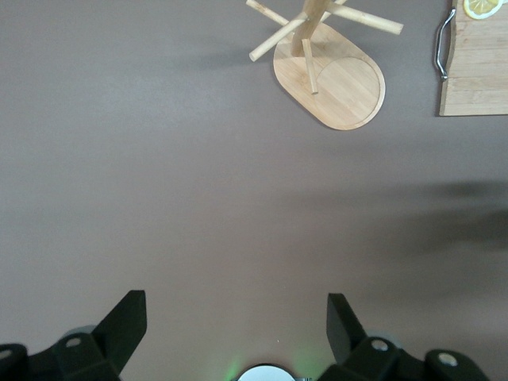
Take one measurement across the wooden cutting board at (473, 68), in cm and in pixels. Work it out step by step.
Real size ≈ 15.7 cm
Endpoints: (473, 19), (473, 114)
Apparent size = 114 − 19 = 95 px
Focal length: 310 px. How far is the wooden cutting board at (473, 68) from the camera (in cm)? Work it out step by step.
Depth = focal length × real size ÷ apparent size = 310 × 15.7 ÷ 95 = 51.2 cm
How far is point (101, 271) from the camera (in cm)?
66.9
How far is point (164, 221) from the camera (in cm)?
63.6
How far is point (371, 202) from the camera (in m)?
0.61
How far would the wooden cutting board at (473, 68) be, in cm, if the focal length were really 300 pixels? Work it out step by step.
Depth = focal length × real size ÷ apparent size = 300 × 15.7 ÷ 95 = 49.6 cm
